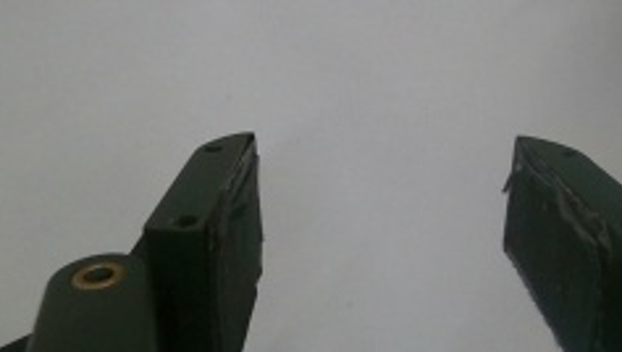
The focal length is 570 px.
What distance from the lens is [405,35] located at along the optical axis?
0.801 feet

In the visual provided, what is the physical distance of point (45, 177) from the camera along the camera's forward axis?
0.594 ft

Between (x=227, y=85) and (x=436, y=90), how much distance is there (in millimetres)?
85

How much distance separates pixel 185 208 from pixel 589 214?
2.34 inches

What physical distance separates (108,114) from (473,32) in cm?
15.9

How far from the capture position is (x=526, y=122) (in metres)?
0.235

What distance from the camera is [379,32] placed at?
0.241m

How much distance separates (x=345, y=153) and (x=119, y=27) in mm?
95

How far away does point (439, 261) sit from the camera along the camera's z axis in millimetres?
195

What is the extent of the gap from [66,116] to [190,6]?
0.066 metres

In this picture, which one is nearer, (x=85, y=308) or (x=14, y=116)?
(x=85, y=308)

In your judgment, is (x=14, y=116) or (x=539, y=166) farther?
(x=14, y=116)

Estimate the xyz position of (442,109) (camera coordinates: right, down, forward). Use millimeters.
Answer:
(53, -27, 229)

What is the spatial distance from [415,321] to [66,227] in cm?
11.2

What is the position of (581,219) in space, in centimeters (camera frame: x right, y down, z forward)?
(4.1, 0.6, 8.3)

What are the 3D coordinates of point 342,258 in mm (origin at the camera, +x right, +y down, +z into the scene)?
(11, 27, 188)

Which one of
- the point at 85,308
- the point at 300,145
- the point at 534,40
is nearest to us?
the point at 85,308

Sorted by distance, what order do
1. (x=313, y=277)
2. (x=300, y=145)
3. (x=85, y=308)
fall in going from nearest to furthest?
(x=85, y=308) < (x=313, y=277) < (x=300, y=145)

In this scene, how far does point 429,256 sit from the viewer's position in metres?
0.195

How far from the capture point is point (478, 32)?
0.836 ft

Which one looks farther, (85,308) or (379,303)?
(379,303)

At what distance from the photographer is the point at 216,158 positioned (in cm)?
10.2

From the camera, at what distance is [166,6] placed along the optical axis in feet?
0.734
